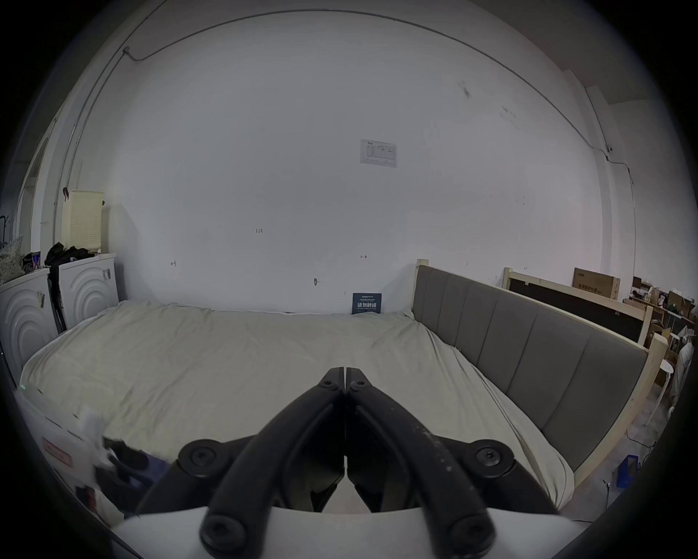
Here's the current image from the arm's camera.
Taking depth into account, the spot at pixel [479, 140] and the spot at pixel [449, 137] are 295mm apart.
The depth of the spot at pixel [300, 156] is 1029mm.
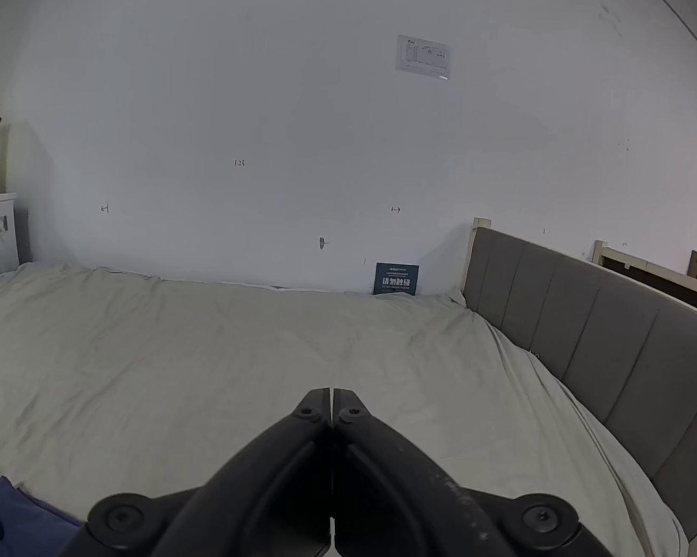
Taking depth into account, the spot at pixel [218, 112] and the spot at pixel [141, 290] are 718mm apart.
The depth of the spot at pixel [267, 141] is 1012mm.
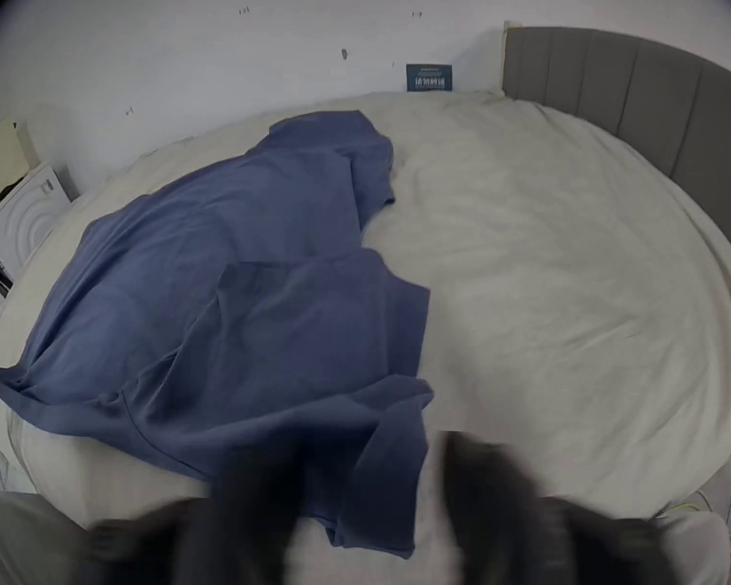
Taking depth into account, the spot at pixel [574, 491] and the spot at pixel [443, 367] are 109mm apart.
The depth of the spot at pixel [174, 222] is 313mm.
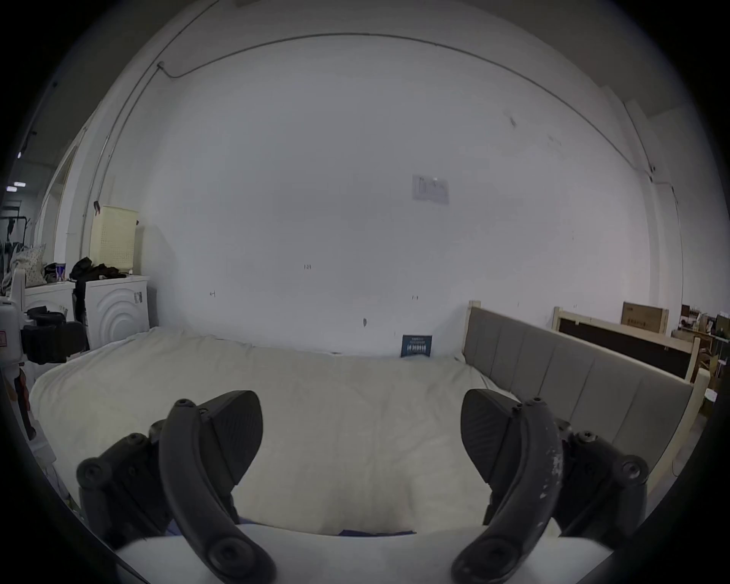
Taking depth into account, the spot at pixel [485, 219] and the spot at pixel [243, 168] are 1560mm apart.
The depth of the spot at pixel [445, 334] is 1209mm.
